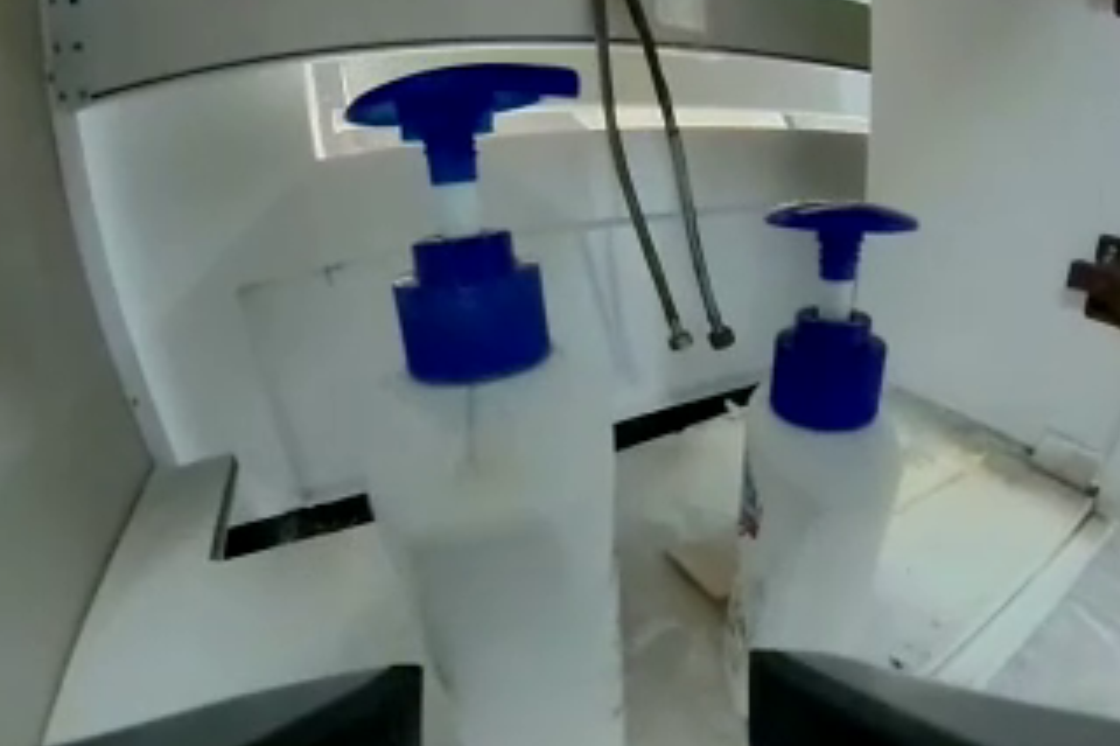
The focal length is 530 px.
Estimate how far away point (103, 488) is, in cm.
26.8
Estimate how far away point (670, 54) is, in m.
0.460
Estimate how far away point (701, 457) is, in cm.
33.2
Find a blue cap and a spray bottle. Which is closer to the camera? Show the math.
Blue cap: at (824, 383), depth ≈ 12.4 cm
Spray bottle: at (491, 446), depth ≈ 8.9 cm
Compare the depths: 8.9 < 12.4
Closer: spray bottle
